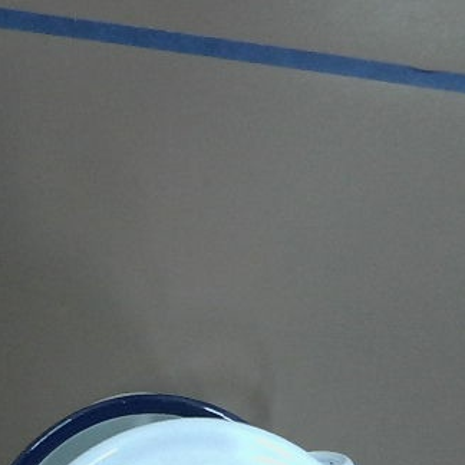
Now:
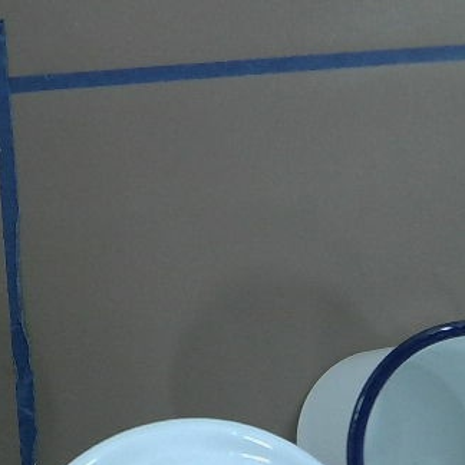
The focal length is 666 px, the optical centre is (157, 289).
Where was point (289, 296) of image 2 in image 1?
[75, 311]
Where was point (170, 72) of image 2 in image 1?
[5, 19]
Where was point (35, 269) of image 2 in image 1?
out of view
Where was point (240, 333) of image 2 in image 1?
[7, 340]
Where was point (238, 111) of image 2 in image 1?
[74, 82]
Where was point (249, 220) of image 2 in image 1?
[52, 213]
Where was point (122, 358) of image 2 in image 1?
out of view
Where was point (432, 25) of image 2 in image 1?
[334, 30]
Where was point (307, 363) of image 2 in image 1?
[76, 392]
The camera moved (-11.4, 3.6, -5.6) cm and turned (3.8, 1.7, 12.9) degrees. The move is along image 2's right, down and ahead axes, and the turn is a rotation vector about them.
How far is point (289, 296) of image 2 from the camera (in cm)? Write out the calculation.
In image 1: (75, 311)
Lens distortion: small
Corrected for the turn = (75, 311) rotated by (-3.8, -1.7, -12.9) degrees = (67, 375)
Disparity in x = 67 - 289 = -222 px
Pixels from centre = 67 - 157 = -90 px
Depth = (focal length × move right - pixels from centre × move ahead) / disparity = (666 × (-11.4) - (-90) × (-5.6)) / (-222) = (-7592.4 - 504) / (-222) = -8096.4 / (-222) = 36.5 cm
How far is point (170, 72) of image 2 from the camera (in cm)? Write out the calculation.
In image 1: (5, 19)
Lens distortion: small
Corrected for the turn = (5, 19) rotated by (-3.8, -1.7, -12.9) degrees = (-63, 109)
Disparity in x = -63 - 170 = -233 px
Pixels from centre = -63 - 157 = -220 px
Depth = (focal length × move right - pixels from centre × move ahead) / disparity = (666 × (-11.4) - (-220) × (-5.6)) / (-233) = (-7592.4 - 1232) / (-233) = -8824.4 / (-233) = 37.9 cm
